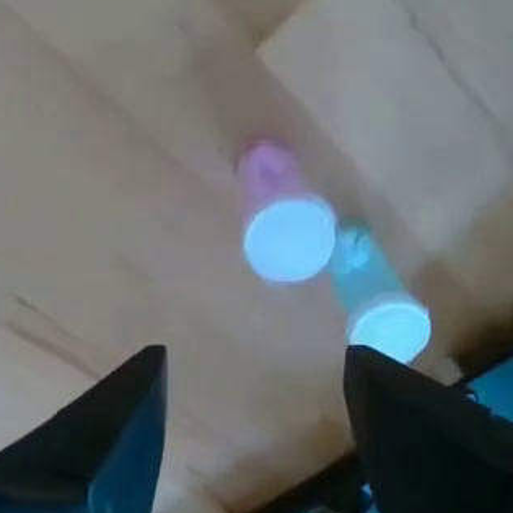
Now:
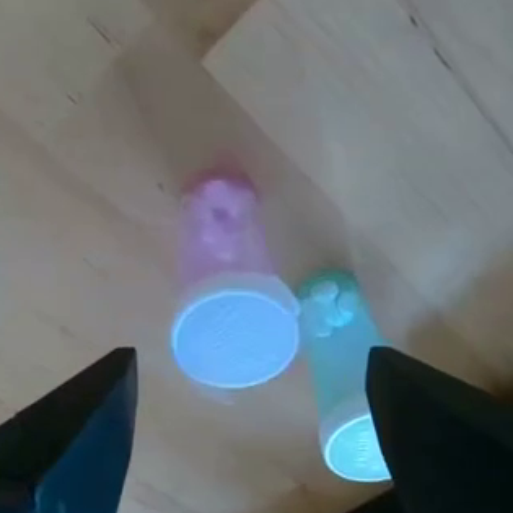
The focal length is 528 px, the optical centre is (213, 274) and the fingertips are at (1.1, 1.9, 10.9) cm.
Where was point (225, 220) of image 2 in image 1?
[270, 176]
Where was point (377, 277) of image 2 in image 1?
[388, 225]
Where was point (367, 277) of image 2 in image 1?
[379, 225]
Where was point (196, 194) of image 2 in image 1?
[248, 154]
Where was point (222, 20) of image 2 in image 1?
[272, 20]
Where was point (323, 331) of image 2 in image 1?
[344, 269]
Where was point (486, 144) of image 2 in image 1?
[471, 117]
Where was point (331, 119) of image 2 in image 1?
[351, 94]
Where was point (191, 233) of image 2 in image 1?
[245, 185]
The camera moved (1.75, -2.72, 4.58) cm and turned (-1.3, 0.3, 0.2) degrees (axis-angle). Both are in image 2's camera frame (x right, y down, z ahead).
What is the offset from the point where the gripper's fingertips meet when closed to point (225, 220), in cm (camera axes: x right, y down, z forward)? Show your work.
Match in image 1: (270, 176)
Lens distortion: small
With the camera's turn undone = (270, 176) rotated by (1.3, -0.3, -0.2) degrees = (267, 163)
Parallax in y = 163 - 220 = -57 px
Pixels from centre = 163 - 274 = -111 px
Depth = (focal length × move down - pixels from centre × move ahead) / parallax = (528 × (-2.72) - (-111) × 4.58) / (-57) = (-1436.16 - (-508.38)) / (-57) = -927.78 / (-57) = 16.3 cm
Right of the camera = (x - centre x) × depth / focal length = (225 - 213) × 16.3 / 528 = 0.4 cm
Down from the camera = (y - centre y) × depth / focal length = (220 - 274) × 16.3 / 528 = -1.7 cm
From the fingertips = (right, down, depth) - fingertips = (0.4, -1.7, 16.3) - (1.1, 1.9, 10.9) = (-0.7, -3.6, 5.4) cm
Between the fingers? no
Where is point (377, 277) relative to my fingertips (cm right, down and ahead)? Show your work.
Match in image 1: (388, 225)
Lens distortion: small
With the camera's turn undone = (388, 225) rotated by (1.3, -0.3, -0.2) degrees = (385, 212)
Parallax in y = 212 - 277 = -65 px
Pixels from centre = 212 - 274 = -62 px
Depth = (focal length × move down - pixels from centre × move ahead) / parallax = (528 × (-2.72) - (-62) × 4.58) / (-65) = (-1436.16 - (-283.96)) / (-65) = -1152.2 / (-65) = 17.7 cm
Right of the camera = (x - centre x) × depth / focal length = (377 - 213) × 17.7 / 528 = 5.5 cm
Down from the camera = (y - centre y) × depth / focal length = (277 - 274) × 17.7 / 528 = 0.1 cm
From the fingertips = (right, down, depth) - fingertips = (5.5, 0.1, 17.7) - (1.1, 1.9, 10.9) = (4.4, -1.8, 6.8) cm
Between the fingers? no
